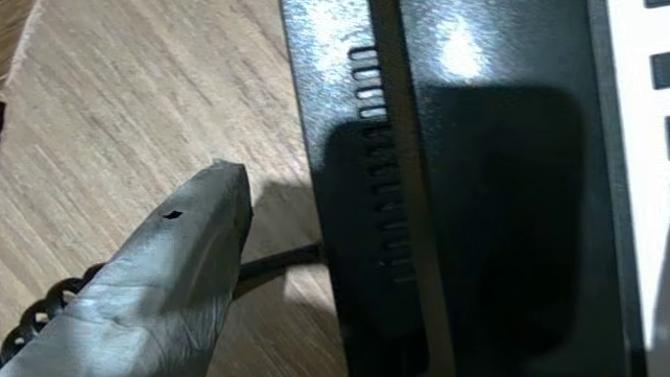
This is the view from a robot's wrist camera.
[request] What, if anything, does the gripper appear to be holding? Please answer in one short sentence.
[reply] The gripper does not appear to be holding anything.
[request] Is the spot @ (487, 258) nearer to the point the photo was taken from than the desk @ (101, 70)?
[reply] Yes.
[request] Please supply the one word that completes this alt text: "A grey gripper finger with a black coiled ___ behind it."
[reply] Cord
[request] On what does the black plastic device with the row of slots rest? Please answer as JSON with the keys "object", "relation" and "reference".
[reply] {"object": "black plastic device", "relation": "on", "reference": "wood-grain surface"}
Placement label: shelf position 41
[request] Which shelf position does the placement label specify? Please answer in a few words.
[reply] Shelf position 41
